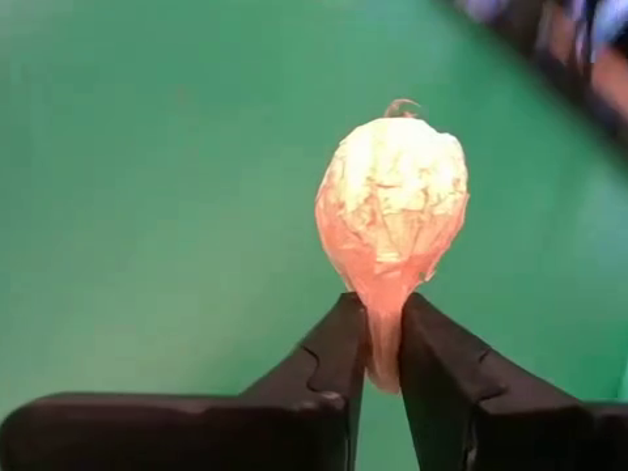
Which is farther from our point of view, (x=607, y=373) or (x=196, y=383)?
(x=607, y=373)

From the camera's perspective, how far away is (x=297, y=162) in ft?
0.856

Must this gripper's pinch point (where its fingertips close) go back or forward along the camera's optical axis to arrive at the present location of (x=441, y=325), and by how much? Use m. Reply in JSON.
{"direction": "back", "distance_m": 0.026}

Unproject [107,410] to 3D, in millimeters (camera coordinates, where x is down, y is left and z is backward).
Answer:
(15, 17, -36)

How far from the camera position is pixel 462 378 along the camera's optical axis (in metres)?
0.062

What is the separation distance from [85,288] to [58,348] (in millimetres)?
27

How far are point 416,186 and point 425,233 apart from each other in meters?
0.011

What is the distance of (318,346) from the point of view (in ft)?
0.244

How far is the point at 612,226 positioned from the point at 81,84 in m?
0.405

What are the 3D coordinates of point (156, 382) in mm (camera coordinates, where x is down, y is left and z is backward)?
(63, 67, -180)

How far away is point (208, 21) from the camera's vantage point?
0.289 meters

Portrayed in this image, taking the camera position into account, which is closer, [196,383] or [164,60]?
[196,383]

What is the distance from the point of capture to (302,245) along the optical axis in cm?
23.6

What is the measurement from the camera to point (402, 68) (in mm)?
344

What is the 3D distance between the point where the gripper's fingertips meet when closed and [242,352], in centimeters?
10.7

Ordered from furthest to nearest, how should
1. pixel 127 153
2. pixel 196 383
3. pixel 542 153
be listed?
pixel 542 153, pixel 127 153, pixel 196 383

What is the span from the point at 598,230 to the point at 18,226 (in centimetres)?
39.5

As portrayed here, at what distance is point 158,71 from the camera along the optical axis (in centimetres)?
25.5

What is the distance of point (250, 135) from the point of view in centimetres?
25.7

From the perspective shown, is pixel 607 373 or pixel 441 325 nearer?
pixel 441 325

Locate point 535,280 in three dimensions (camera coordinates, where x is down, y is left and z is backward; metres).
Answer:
(0.031, -0.155, -0.288)

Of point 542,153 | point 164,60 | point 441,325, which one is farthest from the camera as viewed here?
point 542,153

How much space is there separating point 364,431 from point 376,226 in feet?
0.467

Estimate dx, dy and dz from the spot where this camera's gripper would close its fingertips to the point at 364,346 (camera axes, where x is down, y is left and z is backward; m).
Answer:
(0.002, 0.004, 0.025)

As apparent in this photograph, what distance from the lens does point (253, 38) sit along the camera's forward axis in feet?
0.975

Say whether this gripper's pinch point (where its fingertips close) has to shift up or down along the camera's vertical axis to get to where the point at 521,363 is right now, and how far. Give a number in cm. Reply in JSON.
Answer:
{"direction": "down", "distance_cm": 5.8}

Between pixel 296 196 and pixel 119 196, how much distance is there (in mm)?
94
